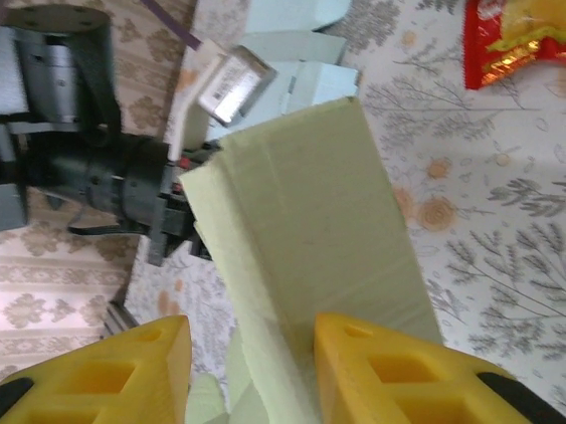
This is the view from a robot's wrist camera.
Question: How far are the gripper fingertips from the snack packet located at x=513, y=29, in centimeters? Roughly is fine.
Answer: roughly 31 cm

